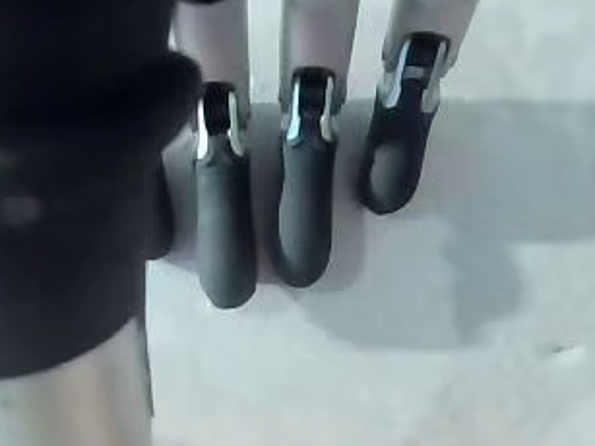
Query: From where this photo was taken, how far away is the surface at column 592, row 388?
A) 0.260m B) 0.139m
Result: B
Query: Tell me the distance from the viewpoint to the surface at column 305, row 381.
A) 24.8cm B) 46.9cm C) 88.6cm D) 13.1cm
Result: D
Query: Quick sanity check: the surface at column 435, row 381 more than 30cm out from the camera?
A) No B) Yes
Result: A
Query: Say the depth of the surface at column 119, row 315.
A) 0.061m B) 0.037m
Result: A
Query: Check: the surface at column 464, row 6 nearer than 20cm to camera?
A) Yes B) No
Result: A
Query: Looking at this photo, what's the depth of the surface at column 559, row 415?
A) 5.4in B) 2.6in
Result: A
